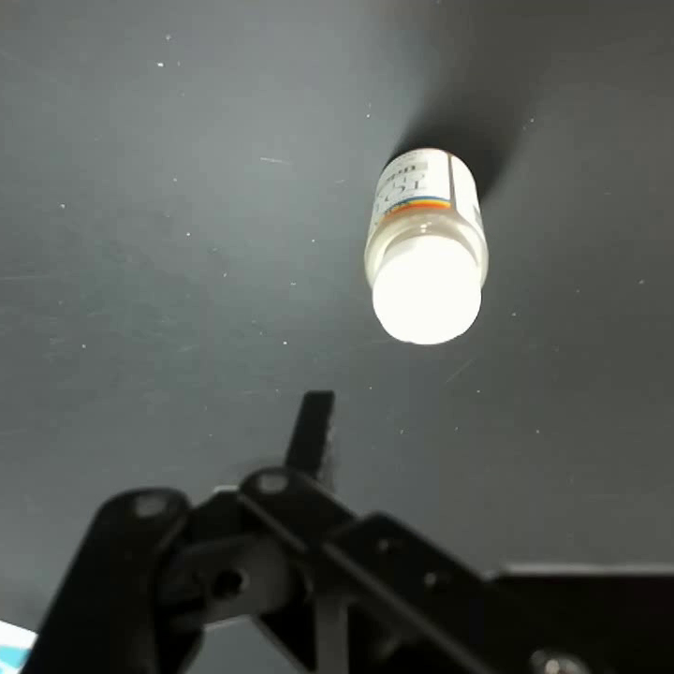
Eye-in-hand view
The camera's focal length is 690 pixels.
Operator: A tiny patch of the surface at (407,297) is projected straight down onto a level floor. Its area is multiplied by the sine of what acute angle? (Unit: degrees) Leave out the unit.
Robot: 71
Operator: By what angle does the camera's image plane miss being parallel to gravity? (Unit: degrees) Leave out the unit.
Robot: 56
